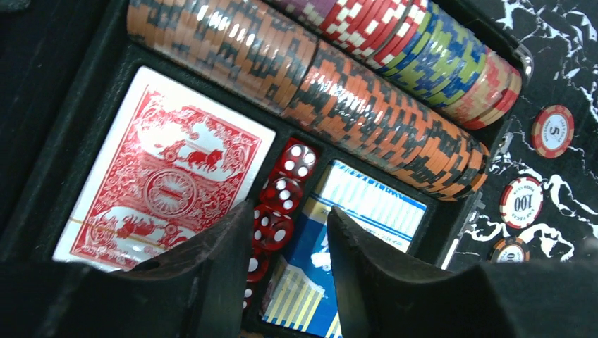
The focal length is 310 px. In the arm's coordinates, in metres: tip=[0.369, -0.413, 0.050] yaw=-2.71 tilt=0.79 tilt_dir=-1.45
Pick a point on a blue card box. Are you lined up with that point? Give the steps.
Blue card box: at (374, 208)
Where the gripper would land if lowered straight down: (288, 207)
Gap right in the picture ≈ 0.048 m
Gap up in the picture ≈ -0.003 m
Picture right, in the arm's axes = (cos(yaw), sin(yaw)) = (cos(-2.71), sin(-2.71)) = (-0.908, -0.418)
Picture up, in the arm's axes = (-sin(yaw), cos(yaw)) = (0.418, -0.908)
Move = gap right · picture right + gap up · picture up = 0.048 · (-0.908, -0.418) + (-0.003) · (0.418, -0.908) = (-0.045, -0.017) m
New position = tip + move = (0.369, -0.413) + (-0.045, -0.017) = (0.324, -0.430) m
Length of the move = √((-0.045)² + (-0.017)²) = 0.048 m
Lined up (within 0.02 m)? 0.048 ≥ 0.02, so no
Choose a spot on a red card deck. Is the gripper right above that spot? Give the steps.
Red card deck: at (166, 183)
Where the gripper would land if lowered straight down: (288, 207)
Gap right in the picture ≈ -0.055 m
Gap up in the picture ≈ 0.014 m
Picture right, in the arm's axes = (cos(yaw), sin(yaw)) = (cos(-2.71), sin(-2.71)) = (-0.908, -0.418)
Picture up, in the arm's axes = (-sin(yaw), cos(yaw)) = (0.418, -0.908)
Move = gap right · picture right + gap up · picture up = -0.055 · (-0.908, -0.418) + 0.014 · (0.418, -0.908) = (0.056, 0.010) m
New position = tip + move = (0.369, -0.413) + (0.056, 0.010) = (0.425, -0.403) m
Length of the move = √(0.056² + 0.010²) = 0.057 m
Lined up (within 0.02 m)? 0.057 ≥ 0.02, so no
